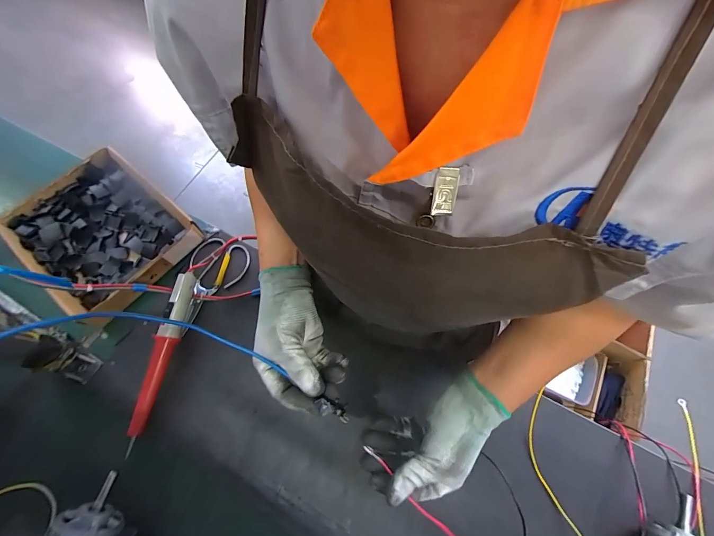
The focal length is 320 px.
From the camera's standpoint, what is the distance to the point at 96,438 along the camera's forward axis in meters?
0.494

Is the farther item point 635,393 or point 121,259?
point 635,393

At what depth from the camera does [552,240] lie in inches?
6.32

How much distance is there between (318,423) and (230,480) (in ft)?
0.480

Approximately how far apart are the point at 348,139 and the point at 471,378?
286mm

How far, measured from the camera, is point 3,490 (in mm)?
493

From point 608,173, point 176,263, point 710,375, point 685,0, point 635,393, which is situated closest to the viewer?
point 685,0

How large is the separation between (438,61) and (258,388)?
20.85 inches

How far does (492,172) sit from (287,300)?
254 millimetres

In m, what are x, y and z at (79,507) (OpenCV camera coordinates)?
(-0.378, 0.326, 0.436)

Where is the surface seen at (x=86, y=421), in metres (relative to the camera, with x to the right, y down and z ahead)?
(-0.436, 0.247, 0.515)

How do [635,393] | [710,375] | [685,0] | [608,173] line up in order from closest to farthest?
[685,0]
[608,173]
[635,393]
[710,375]

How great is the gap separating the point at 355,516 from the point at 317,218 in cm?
47.2

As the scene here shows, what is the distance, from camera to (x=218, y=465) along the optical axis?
0.488 m

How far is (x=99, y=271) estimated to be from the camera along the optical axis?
0.608 metres

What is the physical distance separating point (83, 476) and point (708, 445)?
184.1 centimetres

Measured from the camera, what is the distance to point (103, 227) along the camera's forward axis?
2.166 ft

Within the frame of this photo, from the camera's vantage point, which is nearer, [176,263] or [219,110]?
[219,110]

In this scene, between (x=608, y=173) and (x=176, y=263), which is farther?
(x=176, y=263)

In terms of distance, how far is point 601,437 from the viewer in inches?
19.97

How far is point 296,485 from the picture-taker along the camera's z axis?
476 millimetres

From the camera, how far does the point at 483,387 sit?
338 mm

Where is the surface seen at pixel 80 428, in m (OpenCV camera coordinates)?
(-0.443, 0.257, 0.513)
